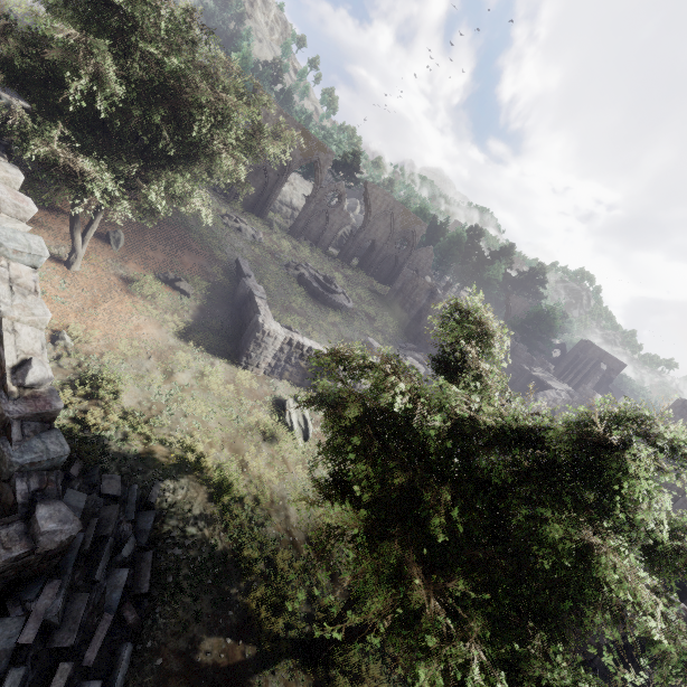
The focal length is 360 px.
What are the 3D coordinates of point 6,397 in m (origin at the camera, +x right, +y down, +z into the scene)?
(-6.13, 0.98, 6.56)

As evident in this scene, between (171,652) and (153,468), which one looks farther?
(153,468)

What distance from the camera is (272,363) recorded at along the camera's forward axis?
17631mm

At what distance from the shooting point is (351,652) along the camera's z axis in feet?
32.5

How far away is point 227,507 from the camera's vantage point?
35.9 feet

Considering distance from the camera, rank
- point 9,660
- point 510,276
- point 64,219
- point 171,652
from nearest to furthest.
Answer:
1. point 9,660
2. point 171,652
3. point 64,219
4. point 510,276

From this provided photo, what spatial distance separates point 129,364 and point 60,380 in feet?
7.48

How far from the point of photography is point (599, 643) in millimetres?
14436

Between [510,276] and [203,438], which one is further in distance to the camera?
[510,276]

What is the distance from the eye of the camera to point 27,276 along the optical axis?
7528 mm

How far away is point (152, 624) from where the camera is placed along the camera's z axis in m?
7.90

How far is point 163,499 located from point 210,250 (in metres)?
17.7

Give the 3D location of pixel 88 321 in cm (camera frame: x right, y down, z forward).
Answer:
(-926, -81, 1307)

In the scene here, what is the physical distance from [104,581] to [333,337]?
20.1 meters

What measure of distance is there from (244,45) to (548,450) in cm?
6150

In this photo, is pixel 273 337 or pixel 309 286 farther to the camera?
pixel 309 286

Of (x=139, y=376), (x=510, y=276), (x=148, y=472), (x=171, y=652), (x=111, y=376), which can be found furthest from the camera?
(x=510, y=276)

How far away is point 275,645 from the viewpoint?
8.89m

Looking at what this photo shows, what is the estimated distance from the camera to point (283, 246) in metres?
34.3

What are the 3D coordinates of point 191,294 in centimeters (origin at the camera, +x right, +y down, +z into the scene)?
(-776, -252, 1836)

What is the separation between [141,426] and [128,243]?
11091 mm

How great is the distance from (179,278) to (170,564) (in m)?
12.9

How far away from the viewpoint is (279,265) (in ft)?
97.4
